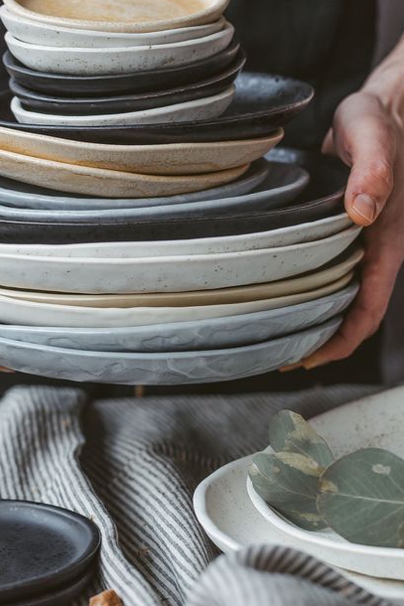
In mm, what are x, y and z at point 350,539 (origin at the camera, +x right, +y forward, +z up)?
(87, 669, -138)

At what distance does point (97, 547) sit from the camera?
73 centimetres

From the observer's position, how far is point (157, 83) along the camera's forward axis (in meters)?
0.74

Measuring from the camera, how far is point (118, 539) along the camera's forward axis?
0.78m

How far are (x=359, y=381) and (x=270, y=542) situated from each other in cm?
75

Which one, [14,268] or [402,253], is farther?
[402,253]

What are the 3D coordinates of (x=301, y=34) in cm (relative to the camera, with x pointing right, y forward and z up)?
(11, 127, 31)

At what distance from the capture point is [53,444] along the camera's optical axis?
3.08 feet

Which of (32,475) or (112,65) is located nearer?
(112,65)

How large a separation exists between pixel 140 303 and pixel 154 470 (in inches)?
7.6

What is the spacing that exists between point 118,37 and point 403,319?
1.64m

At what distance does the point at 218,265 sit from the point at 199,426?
1.07 ft

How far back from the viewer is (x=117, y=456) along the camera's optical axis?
3.03 ft

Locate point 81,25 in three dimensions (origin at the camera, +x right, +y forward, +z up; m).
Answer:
(-0.08, 0.72, 0.18)

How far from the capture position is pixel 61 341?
74 centimetres

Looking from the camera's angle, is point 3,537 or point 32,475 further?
point 32,475

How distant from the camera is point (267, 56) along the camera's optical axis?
127 centimetres

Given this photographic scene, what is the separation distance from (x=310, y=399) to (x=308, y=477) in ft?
1.15

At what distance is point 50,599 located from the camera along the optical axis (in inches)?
26.8

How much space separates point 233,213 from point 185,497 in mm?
217

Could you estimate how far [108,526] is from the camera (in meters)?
0.77
